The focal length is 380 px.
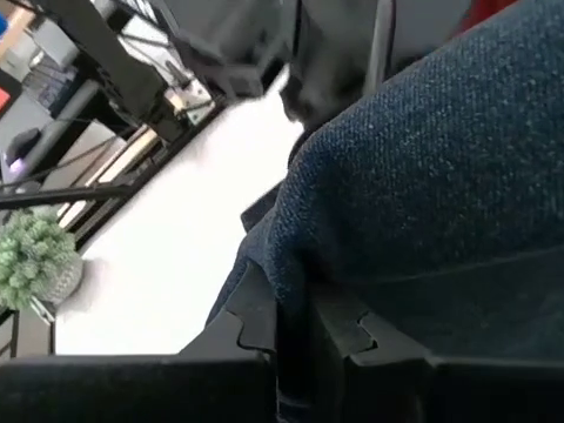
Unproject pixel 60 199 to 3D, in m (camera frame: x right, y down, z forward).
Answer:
(-0.363, -0.020, 0.592)

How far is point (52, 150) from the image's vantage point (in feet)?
2.859

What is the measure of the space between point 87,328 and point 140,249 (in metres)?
0.142

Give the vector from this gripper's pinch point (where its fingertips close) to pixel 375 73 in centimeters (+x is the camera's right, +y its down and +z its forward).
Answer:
(3.9, -7.8, 5.6)

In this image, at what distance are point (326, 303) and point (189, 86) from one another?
671 mm

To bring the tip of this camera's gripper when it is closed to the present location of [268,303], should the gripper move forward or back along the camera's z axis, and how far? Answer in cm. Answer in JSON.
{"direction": "back", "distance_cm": 3.4}

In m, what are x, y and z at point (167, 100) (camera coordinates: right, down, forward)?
(-0.188, -0.182, 0.609)

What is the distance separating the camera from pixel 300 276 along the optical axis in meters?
0.089

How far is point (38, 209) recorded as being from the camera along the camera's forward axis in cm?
57.8

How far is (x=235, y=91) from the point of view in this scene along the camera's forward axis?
0.808ft

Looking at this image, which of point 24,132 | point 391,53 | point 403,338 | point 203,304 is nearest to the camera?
point 403,338

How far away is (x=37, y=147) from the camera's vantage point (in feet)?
2.864

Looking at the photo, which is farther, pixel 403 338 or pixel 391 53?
pixel 391 53

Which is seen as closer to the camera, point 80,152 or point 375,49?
point 375,49

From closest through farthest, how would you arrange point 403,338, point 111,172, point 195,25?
point 403,338
point 195,25
point 111,172

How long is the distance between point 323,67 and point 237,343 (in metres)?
0.159

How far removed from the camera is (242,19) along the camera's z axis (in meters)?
0.223

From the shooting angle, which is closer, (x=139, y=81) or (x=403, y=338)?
(x=403, y=338)

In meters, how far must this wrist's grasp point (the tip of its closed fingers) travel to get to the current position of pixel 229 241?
0.380

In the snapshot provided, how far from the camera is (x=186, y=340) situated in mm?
442

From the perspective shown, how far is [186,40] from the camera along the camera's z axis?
22.9cm

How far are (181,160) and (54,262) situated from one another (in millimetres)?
256

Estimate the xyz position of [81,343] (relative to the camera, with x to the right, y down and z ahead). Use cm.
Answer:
(-30.0, 19.8, 54.1)

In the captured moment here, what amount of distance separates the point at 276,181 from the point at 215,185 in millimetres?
109

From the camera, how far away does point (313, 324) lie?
0.077 meters

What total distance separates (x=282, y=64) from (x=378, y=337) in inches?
7.30

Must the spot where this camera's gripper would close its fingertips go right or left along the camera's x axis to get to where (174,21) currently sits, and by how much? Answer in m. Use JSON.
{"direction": "left", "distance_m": 0.069}
